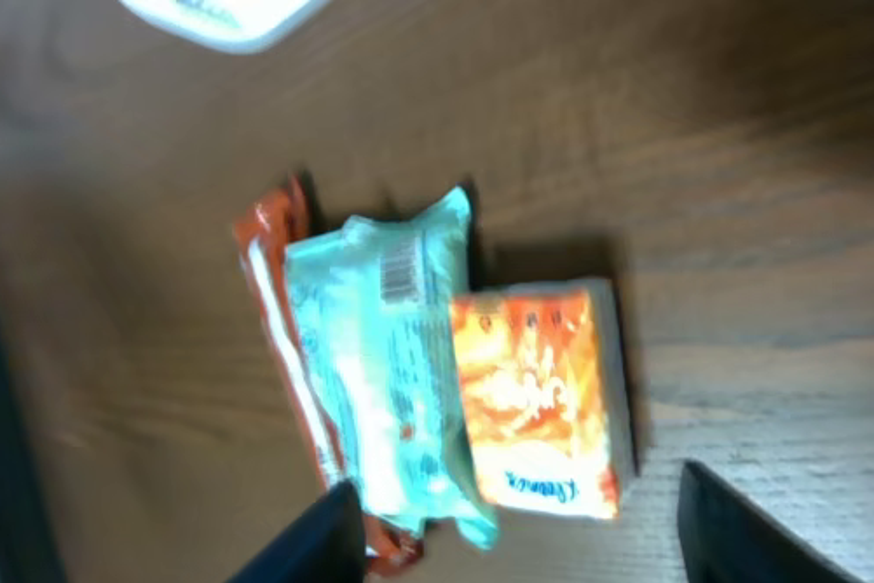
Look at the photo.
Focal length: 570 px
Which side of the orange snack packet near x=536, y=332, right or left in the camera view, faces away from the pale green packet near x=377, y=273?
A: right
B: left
A: right
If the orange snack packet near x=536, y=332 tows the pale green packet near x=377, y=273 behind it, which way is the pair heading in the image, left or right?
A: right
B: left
A: right
